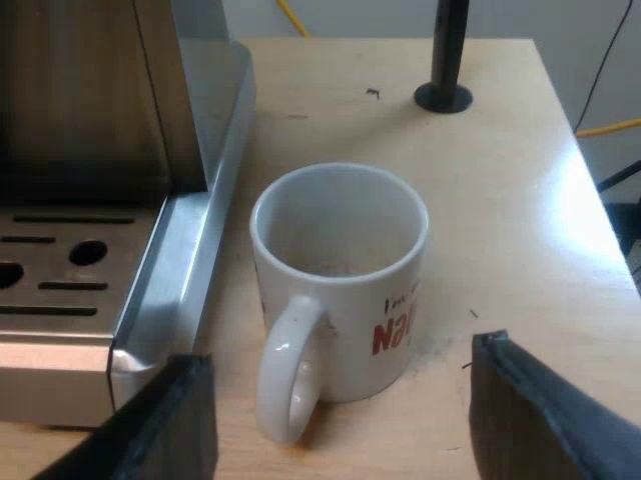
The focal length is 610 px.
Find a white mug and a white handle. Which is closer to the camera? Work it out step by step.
White mug: at (339, 229), depth: about 32.7 cm
White handle: at (290, 375), depth: about 24.1 cm
Depths: 24.1 < 32.7
Closer to the camera: white handle
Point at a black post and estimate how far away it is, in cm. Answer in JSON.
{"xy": [439, 95], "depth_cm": 50.7}
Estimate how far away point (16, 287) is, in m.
0.296
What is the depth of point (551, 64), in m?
1.114
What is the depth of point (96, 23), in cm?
29.8
